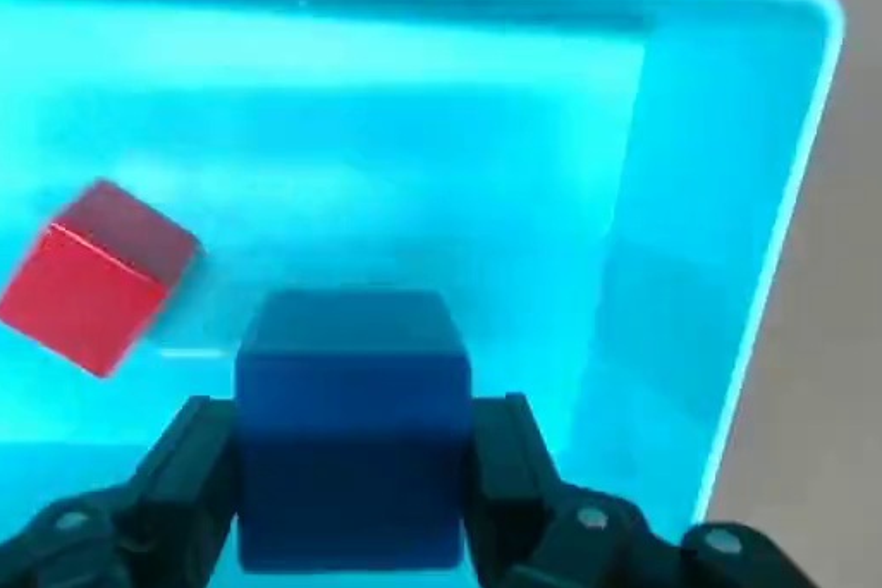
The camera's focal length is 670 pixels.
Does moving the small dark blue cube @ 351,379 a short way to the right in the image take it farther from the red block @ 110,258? Yes.
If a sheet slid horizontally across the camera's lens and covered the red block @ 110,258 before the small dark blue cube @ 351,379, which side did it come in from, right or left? Left.
